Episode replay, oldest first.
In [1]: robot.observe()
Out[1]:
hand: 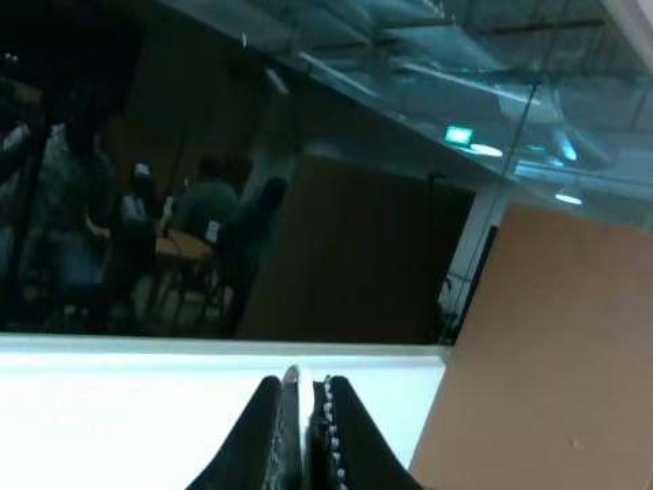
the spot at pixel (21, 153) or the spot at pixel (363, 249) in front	the spot at pixel (21, 153)
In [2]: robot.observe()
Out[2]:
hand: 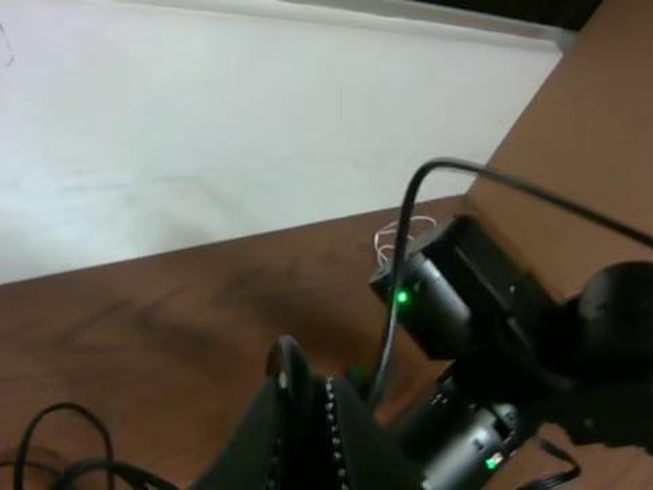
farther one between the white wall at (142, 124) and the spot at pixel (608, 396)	the white wall at (142, 124)
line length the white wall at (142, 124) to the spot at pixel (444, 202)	73.7 centimetres
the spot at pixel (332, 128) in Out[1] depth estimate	76.5 centimetres
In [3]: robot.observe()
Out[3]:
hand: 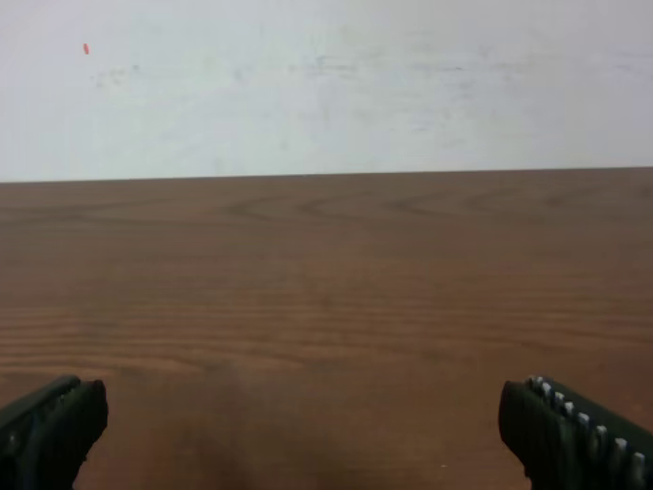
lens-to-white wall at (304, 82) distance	55.5 centimetres
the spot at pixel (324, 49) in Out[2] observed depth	54.2 centimetres
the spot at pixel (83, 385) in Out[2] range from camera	48.3 centimetres
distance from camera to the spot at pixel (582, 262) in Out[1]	87.2 centimetres
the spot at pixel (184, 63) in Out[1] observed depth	57.7 centimetres
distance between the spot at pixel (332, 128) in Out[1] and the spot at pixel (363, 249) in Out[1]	25.3 centimetres
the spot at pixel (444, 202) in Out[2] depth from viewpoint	103.9 centimetres
